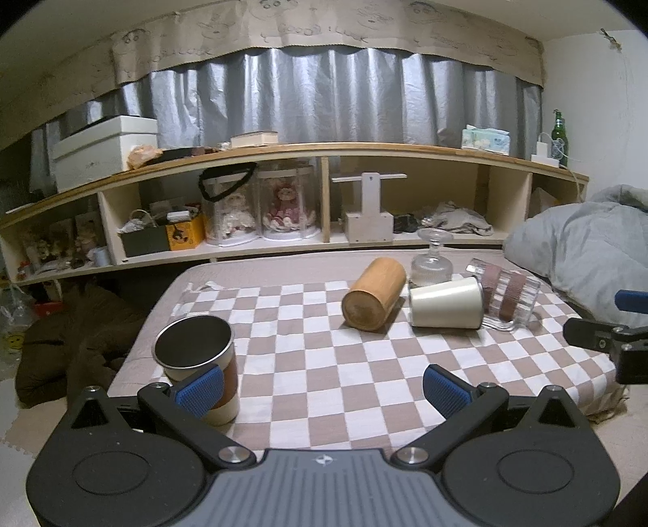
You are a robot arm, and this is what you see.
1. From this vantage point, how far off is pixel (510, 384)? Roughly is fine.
About 33 cm.
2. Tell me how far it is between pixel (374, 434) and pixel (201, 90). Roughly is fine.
Close to 123 cm.
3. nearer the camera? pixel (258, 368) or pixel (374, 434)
Should be pixel (374, 434).
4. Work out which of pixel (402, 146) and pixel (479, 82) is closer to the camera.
The closer one is pixel (402, 146).
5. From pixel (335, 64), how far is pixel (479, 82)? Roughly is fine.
Best guess: 61 cm.
